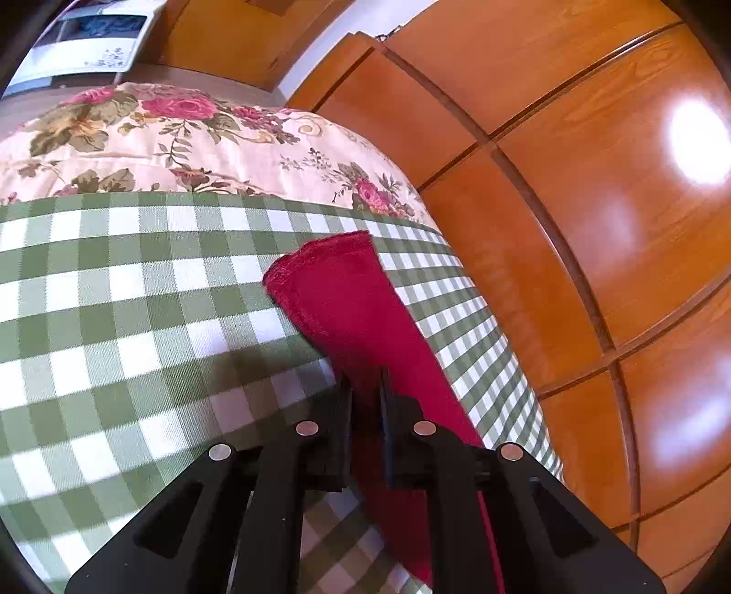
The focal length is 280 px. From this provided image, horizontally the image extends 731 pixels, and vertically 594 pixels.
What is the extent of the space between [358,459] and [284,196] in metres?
0.162

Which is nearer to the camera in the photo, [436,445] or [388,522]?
[436,445]

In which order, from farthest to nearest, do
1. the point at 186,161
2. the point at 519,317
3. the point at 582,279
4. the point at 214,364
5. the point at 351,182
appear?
the point at 519,317 > the point at 582,279 > the point at 351,182 > the point at 186,161 > the point at 214,364

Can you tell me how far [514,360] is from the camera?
32.4 cm

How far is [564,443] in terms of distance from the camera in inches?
13.57

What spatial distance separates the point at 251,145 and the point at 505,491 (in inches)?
9.27

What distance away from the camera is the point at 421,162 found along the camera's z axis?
444 millimetres

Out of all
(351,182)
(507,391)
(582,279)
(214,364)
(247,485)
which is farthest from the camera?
(582,279)

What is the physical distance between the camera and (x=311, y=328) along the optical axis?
0.461ft

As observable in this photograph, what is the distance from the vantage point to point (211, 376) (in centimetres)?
9.8

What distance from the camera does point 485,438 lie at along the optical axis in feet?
0.701

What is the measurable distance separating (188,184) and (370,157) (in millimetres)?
217

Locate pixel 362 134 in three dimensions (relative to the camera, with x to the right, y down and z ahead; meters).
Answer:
(-0.009, -0.354, 0.507)

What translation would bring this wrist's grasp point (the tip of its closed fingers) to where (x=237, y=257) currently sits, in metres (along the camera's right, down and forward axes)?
(-0.065, -0.059, 0.000)

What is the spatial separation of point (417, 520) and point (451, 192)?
1.458ft

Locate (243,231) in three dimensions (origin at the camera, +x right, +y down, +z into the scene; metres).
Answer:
(-0.067, -0.040, 0.139)

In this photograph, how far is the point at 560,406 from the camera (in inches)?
13.85

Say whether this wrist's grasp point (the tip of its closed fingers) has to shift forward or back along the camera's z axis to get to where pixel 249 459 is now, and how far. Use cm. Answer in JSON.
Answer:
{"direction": "back", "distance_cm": 6.0}

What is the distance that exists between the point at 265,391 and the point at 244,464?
0.046 metres

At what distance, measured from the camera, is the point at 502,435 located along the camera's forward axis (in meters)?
0.233

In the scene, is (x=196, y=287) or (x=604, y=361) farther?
(x=604, y=361)

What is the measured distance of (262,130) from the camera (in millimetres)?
189

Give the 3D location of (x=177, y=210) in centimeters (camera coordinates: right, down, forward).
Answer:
(-9.5, -4.8, 11.4)

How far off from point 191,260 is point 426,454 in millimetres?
124

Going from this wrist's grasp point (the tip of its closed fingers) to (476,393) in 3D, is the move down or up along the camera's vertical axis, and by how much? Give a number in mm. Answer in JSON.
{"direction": "down", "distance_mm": 45}

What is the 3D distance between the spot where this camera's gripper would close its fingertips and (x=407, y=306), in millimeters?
99

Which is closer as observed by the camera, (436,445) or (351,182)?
(436,445)
